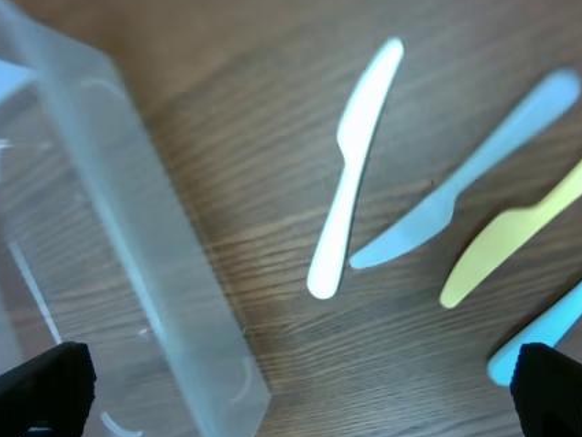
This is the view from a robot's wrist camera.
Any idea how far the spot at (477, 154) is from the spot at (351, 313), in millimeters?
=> That's roughly 134 mm.
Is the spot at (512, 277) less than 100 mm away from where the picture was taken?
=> no
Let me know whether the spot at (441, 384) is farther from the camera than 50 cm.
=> no
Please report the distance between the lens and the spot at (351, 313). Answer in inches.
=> 12.2 in, roughly.
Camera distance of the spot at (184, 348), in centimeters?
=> Somewhere near 25.1 cm.
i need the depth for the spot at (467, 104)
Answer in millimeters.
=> The depth is 272 mm.
